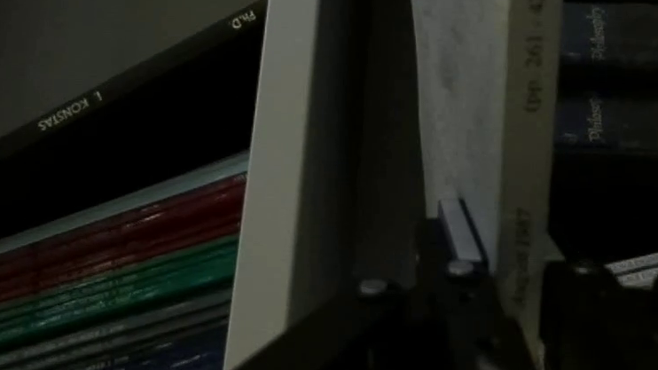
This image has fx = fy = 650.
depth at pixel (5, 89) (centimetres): 64.6
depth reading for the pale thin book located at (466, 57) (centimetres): 14.5
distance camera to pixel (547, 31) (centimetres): 11.6
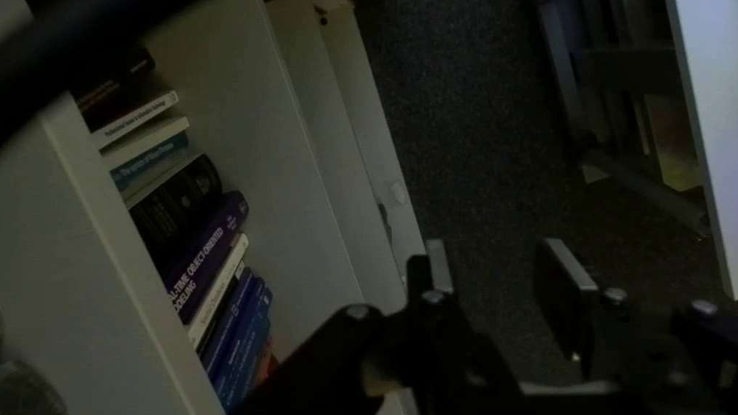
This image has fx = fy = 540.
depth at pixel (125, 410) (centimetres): 25.7
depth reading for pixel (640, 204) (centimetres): 142.8
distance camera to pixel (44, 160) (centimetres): 22.4
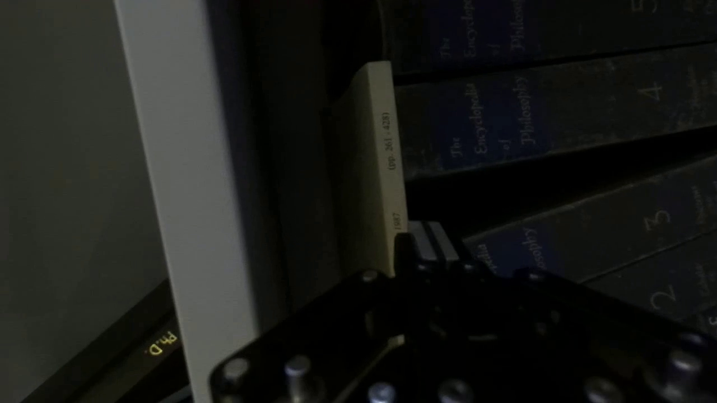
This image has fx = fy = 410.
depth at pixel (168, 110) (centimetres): 11.7
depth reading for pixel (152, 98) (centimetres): 11.6
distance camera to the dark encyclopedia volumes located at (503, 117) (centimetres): 22.1
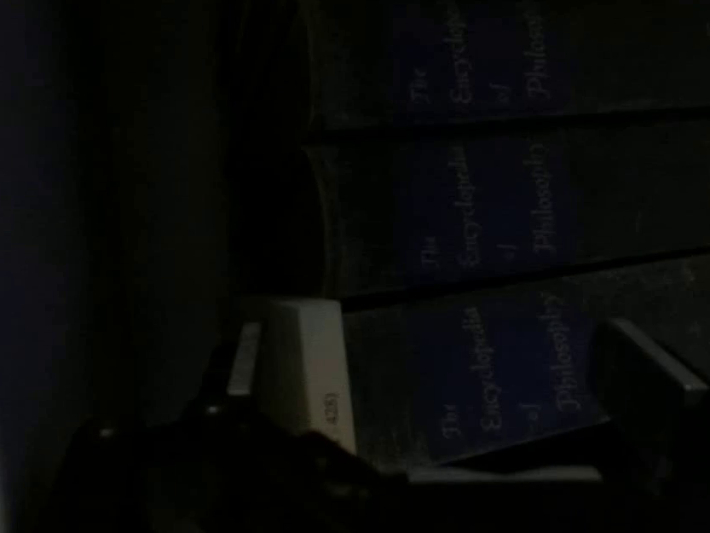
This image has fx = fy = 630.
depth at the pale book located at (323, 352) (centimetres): 15.6
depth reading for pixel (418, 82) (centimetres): 19.4
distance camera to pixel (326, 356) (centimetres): 15.7
